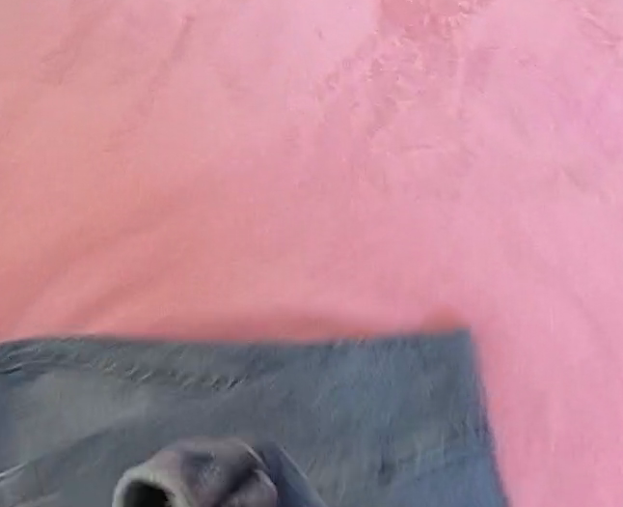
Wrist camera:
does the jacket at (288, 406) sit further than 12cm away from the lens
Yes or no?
yes

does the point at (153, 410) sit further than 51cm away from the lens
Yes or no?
no

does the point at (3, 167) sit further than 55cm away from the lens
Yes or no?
no

